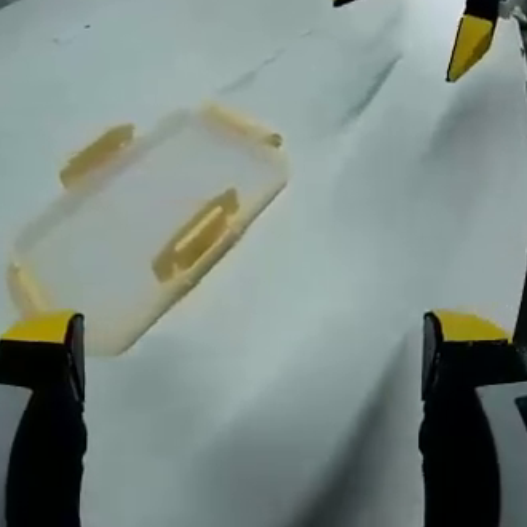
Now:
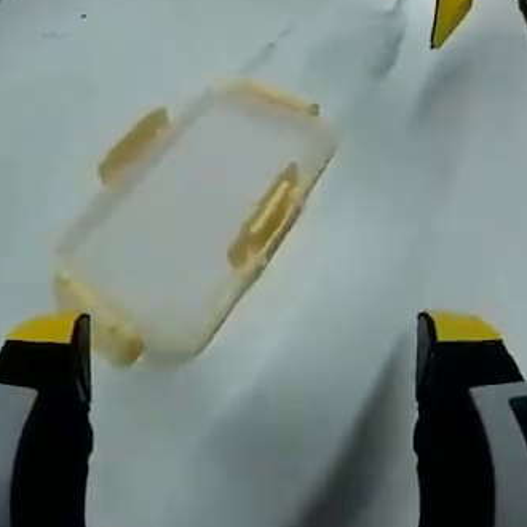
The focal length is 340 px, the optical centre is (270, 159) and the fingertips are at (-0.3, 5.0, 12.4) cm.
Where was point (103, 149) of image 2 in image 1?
[67, 157]
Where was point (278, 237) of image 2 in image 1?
[211, 258]
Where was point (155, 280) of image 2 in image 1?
[95, 281]
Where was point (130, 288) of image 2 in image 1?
[71, 285]
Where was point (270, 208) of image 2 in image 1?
[199, 230]
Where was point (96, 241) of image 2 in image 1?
[52, 239]
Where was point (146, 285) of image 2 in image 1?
[86, 285]
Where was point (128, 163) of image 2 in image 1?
[90, 172]
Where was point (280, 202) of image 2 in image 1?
[211, 225]
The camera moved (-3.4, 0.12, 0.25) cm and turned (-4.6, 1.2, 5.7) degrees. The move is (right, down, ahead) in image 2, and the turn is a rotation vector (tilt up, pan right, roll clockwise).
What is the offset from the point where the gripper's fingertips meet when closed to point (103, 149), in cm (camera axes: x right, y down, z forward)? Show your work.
In image 1: (67, 157)
Lens distortion: too large to triangulate
Depth ≈ 23.1 cm
Right of the camera ≈ -12.4 cm
Down from the camera ≈ -0.8 cm
Offset = (right, down, depth) - fingertips = (-12.4, -0.8, 23.1) - (-0.3, 5.0, 12.4) = (-12.1, -5.8, 10.7) cm
Between the fingers? no
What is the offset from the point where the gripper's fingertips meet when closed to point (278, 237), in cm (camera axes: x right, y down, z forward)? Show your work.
In image 1: (211, 258)
Lens distortion: small
Without the rotation = (211, 258) rotated by (4.6, -1.2, -5.7) degrees = (214, 235)
Disparity in x = 214 - 278 = -64 px
Pixels from centre = 214 - 270 = -56 px
Depth = (focal length · move right - pixels from centre · move ahead) / disparity = (340 · (-3.4) - (-56) · 0.25) / (-64) = (-1156 - (-14)) / (-64) = -1142 / (-64) = 17.8 cm
Right of the camera = (x - centre x) · depth / focal length = (278 - 270) · 17.8 / 340 = 0.4 cm
Down from the camera = (y - centre y) · depth / focal length = (237 - 159) · 17.8 / 340 = 4.1 cm
Offset = (right, down, depth) - fingertips = (0.4, 4.1, 17.8) - (-0.3, 5.0, 12.4) = (0.7, -0.9, 5.4) cm
Between the fingers? no
